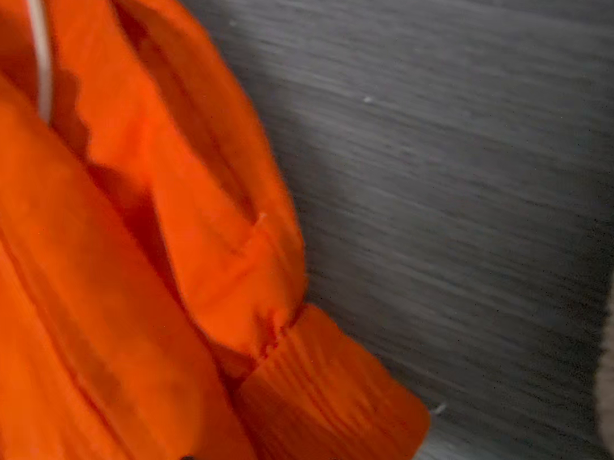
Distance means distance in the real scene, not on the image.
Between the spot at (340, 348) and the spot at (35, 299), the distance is 0.091 metres.
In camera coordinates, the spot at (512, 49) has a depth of 0.117 metres.
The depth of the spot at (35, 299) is 0.104 metres.
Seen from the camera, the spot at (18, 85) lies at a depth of 0.125 metres.
